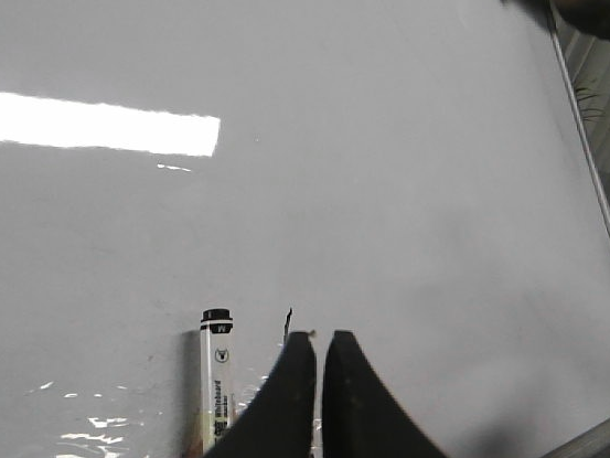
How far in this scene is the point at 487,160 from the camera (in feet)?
1.496

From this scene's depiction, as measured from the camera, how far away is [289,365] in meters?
0.096

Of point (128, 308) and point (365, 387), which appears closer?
point (365, 387)

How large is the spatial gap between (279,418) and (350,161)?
0.297 m

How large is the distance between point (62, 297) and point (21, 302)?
0.016 m

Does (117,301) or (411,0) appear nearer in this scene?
(117,301)

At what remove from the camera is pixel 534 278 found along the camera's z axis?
0.465 metres

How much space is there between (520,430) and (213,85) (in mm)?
335

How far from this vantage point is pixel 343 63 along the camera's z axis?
1.239 ft

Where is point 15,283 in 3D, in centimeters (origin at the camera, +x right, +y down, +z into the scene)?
(-12.1, 2.3, 23.6)

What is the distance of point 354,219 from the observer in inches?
14.05

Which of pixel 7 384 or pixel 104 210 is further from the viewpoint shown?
pixel 104 210

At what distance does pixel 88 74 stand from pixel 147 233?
8.3 centimetres

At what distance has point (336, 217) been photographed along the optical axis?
348 millimetres

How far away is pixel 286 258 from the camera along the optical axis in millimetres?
319

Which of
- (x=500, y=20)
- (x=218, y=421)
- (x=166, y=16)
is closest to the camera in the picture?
(x=218, y=421)

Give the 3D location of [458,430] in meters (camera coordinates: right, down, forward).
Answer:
(0.105, 0.138, 0.374)

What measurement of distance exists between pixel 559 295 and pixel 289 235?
0.291m

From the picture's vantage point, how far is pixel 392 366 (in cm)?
35.1

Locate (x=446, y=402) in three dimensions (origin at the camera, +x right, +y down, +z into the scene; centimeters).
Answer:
(9.6, 11.8, 37.3)

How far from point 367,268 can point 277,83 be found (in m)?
0.132

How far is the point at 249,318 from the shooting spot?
297mm

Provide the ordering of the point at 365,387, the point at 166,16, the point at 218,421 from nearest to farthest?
the point at 365,387 < the point at 218,421 < the point at 166,16
